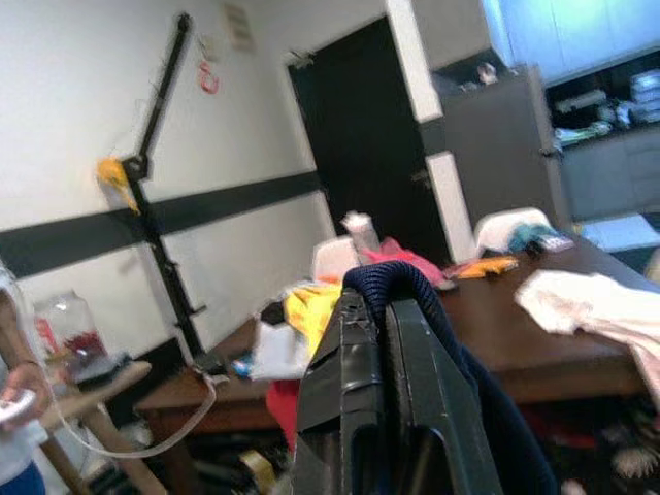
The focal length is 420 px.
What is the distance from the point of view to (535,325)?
0.701 meters

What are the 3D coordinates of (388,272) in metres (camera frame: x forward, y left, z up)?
(0.097, -0.014, -0.007)

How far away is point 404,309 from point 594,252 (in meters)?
1.067

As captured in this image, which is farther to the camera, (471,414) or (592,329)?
(592,329)

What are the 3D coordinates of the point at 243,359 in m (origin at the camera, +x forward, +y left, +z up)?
(0.953, 0.195, -0.271)

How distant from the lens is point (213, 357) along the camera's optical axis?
3.400 feet

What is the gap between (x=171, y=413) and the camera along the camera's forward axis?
841 millimetres

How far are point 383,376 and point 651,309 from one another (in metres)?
0.683

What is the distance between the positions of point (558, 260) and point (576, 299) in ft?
1.189

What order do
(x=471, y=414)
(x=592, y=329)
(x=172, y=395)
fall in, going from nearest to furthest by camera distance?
(x=471, y=414) < (x=592, y=329) < (x=172, y=395)

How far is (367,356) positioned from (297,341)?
2.055 ft

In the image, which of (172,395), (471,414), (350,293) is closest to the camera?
(471,414)

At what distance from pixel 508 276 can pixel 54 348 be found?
3.849ft

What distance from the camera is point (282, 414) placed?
0.719 meters

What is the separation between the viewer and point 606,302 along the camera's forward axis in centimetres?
63.9

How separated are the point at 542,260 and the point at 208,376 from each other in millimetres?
844

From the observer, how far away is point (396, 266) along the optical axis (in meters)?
0.099

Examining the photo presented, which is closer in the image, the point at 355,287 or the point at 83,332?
the point at 355,287

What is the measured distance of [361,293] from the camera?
0.093 metres

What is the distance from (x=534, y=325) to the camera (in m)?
0.702

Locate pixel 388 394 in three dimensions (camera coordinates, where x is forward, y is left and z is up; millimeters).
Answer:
(69, -10, -25)

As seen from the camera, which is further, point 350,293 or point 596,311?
point 596,311

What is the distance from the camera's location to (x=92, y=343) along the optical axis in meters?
1.181
